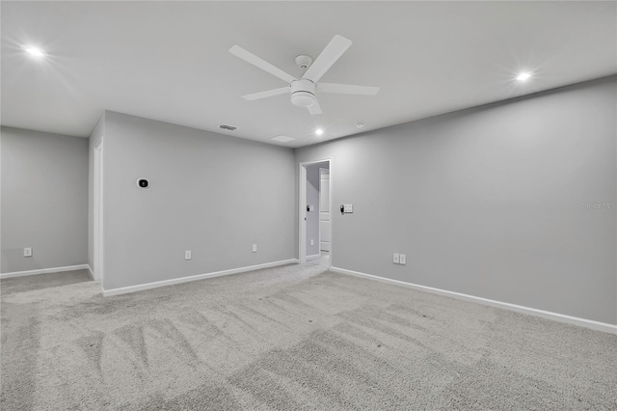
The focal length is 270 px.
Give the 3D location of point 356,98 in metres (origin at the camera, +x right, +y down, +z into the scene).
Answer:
(0.53, -1.18, 3.02)

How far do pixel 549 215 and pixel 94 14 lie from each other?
13.6 feet

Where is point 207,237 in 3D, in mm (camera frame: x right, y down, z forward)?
(-1622, 520, 4398)

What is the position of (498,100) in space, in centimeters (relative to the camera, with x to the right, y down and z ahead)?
(215, -118, 309)

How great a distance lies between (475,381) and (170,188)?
160 inches

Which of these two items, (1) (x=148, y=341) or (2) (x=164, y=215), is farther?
(2) (x=164, y=215)

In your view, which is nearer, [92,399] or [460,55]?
[92,399]

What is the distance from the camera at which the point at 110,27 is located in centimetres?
183

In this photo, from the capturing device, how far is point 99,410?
4.97 feet

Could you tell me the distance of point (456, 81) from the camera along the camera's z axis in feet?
8.63

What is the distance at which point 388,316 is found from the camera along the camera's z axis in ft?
9.26

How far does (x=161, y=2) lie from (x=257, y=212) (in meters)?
3.72

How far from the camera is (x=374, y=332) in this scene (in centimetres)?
247

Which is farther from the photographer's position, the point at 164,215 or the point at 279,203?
the point at 279,203

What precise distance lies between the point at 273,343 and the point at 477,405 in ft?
4.73

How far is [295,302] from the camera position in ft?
10.7

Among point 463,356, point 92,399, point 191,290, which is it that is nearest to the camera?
point 92,399

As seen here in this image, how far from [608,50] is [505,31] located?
964 millimetres

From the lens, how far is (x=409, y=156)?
3912 mm

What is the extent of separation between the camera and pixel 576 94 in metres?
2.64

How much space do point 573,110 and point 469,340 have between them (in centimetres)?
242

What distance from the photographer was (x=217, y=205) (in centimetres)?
452

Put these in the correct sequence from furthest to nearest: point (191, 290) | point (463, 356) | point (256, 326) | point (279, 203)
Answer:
point (279, 203), point (191, 290), point (256, 326), point (463, 356)
